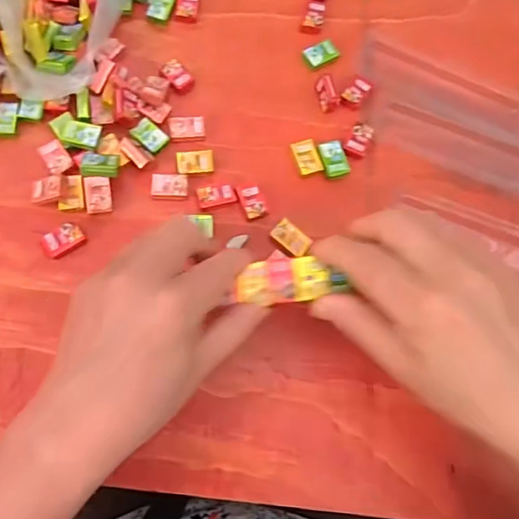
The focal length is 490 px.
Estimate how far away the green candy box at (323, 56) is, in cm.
38.3
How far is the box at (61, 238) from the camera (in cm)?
33.1
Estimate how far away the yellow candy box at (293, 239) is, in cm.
33.7
